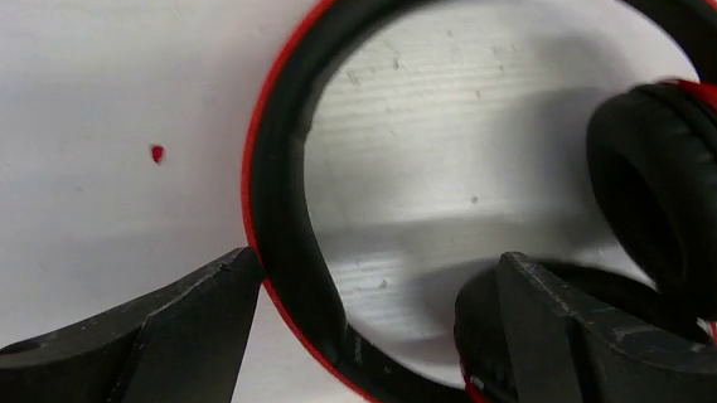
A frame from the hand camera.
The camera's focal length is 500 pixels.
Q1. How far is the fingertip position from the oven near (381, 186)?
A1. I don't see any oven in this image.

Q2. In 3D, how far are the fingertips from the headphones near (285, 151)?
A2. 4.8 cm

